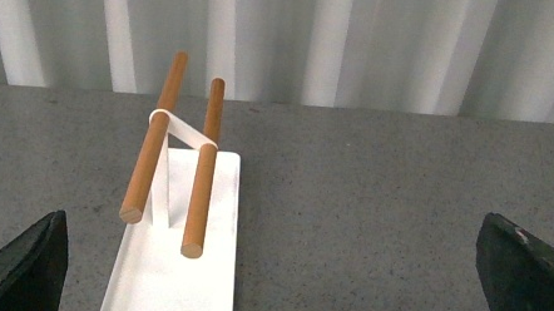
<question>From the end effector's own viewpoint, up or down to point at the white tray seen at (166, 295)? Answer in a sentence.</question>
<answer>Shift down, then it points at the white tray seen at (166, 295).</answer>
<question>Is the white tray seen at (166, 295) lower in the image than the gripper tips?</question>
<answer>Yes.</answer>
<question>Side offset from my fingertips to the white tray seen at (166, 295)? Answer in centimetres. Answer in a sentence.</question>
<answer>I'd say 5.7 centimeters left.</answer>
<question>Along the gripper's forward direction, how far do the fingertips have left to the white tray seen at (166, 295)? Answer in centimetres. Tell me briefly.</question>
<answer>About 22.1 centimeters, forward only.</answer>
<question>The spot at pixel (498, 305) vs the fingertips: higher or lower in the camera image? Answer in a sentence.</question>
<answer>In the camera image, the spot at pixel (498, 305) appears lower than the fingertips.</answer>
